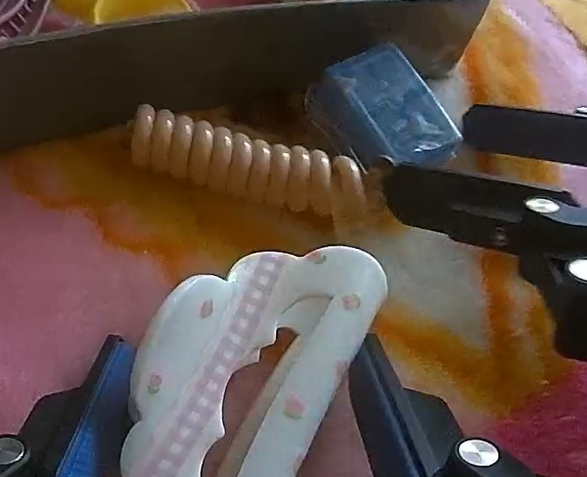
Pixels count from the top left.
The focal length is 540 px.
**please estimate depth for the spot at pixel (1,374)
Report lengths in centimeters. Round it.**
11

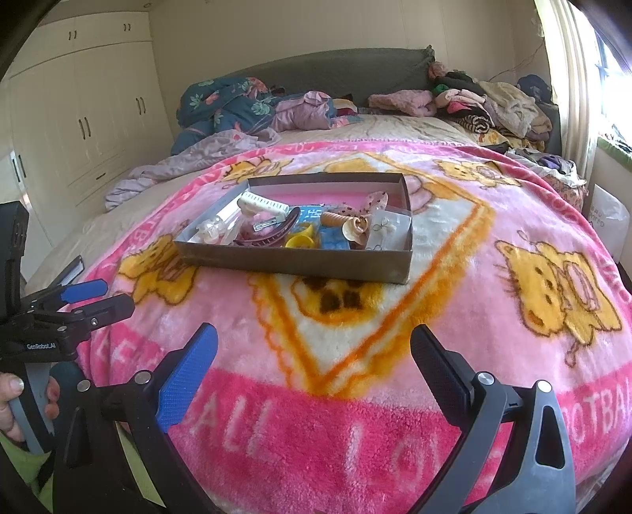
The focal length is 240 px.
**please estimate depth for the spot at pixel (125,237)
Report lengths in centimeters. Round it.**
46

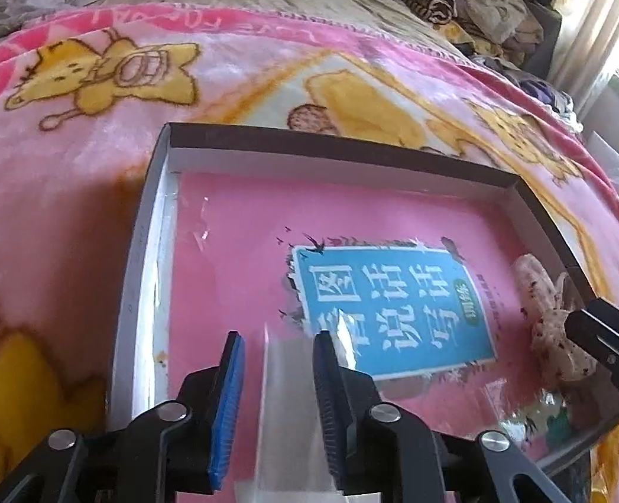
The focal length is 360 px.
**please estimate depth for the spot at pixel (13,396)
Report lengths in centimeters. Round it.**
11

